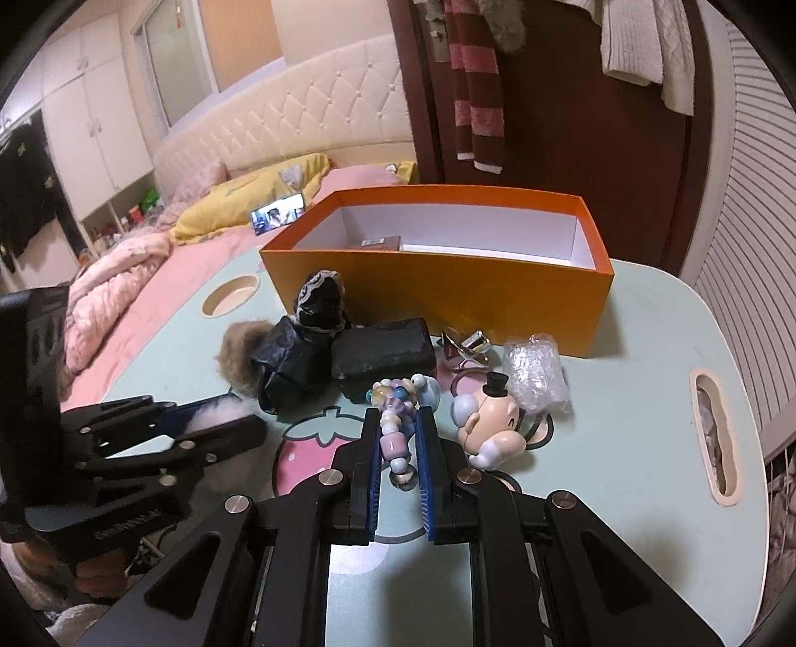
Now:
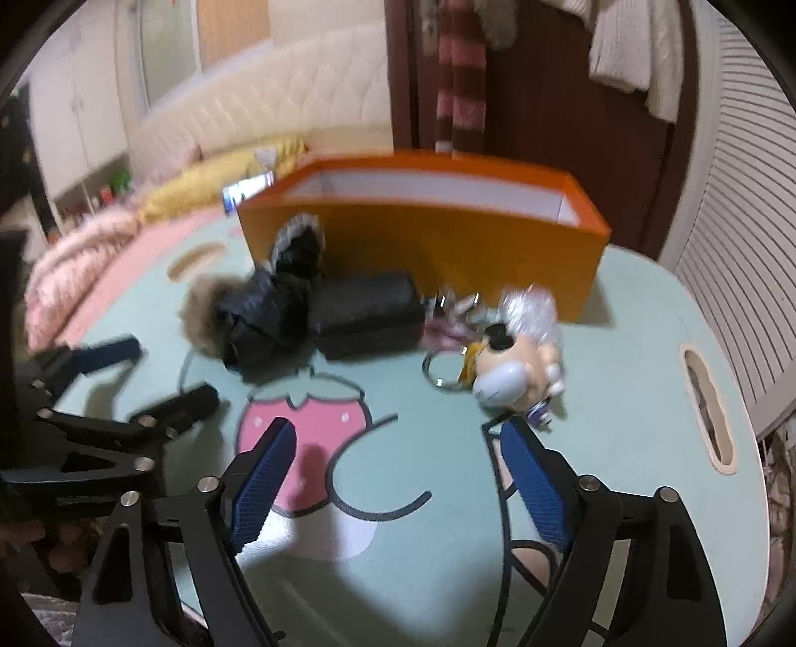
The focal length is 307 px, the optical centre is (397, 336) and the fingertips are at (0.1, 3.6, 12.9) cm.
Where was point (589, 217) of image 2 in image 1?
[600, 252]
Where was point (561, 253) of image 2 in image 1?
[568, 297]
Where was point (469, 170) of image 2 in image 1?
[484, 200]
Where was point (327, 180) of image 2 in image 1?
[348, 214]
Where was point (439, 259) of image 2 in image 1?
[454, 299]
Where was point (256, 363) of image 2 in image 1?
[288, 405]
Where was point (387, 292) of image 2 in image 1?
[402, 342]
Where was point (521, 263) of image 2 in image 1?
[530, 303]
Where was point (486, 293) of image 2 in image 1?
[499, 329]
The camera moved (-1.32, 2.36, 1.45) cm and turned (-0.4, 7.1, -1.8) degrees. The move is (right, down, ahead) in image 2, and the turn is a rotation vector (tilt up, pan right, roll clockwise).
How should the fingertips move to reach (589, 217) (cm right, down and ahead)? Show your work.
Match in image 1: (600, 252)
Lens distortion: too large to triangulate
Depth by eye ≈ 15.9 cm
Right of the camera ≈ 12.4 cm
Down from the camera ≈ -7.7 cm
Offset = (right, down, depth) - fingertips = (12.4, -7.7, 15.9) - (0.1, 3.6, 12.9) = (12.3, -11.3, 3.0) cm
Between the fingers? no
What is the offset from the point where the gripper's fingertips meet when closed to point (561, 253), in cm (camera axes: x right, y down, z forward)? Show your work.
Match in image 1: (568, 297)
Lens distortion: too large to triangulate
Depth by eye ≈ 14.5 cm
Right of the camera ≈ 8.9 cm
Down from the camera ≈ -4.5 cm
Offset = (right, down, depth) - fingertips = (8.9, -4.5, 14.5) - (0.1, 3.6, 12.9) = (8.8, -8.1, 1.6) cm
Between the fingers? no
